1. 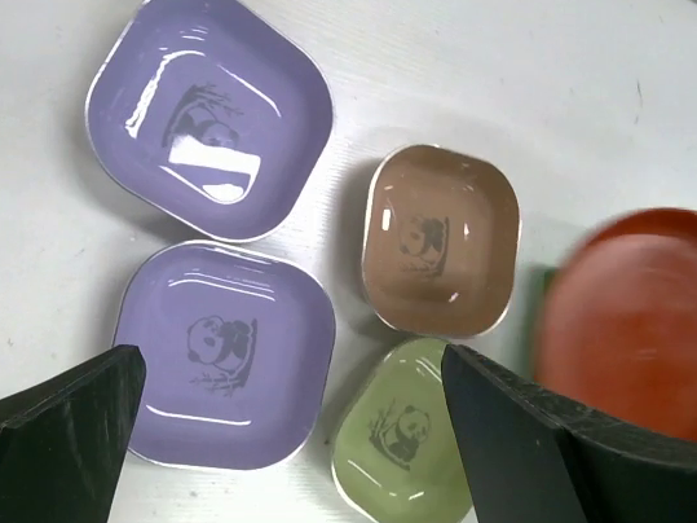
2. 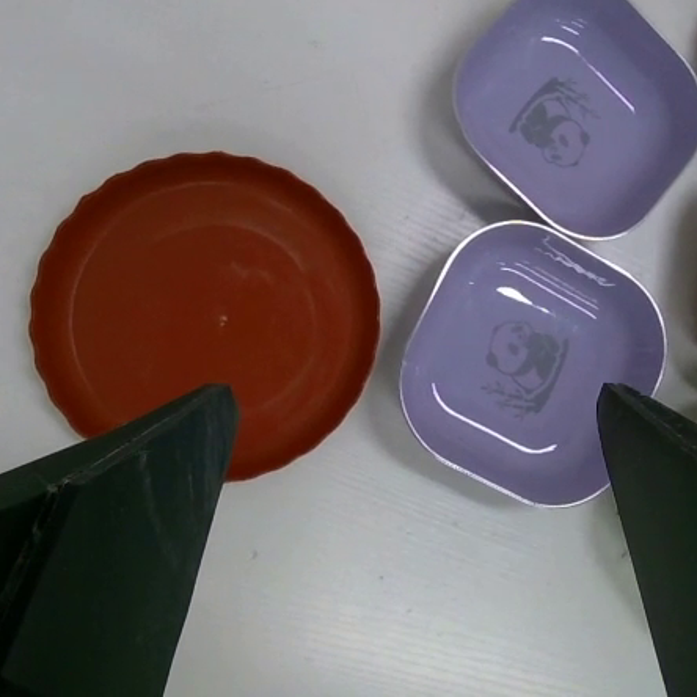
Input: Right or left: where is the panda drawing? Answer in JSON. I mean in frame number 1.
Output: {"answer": "left"}
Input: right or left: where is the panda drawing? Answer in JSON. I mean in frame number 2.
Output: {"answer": "right"}
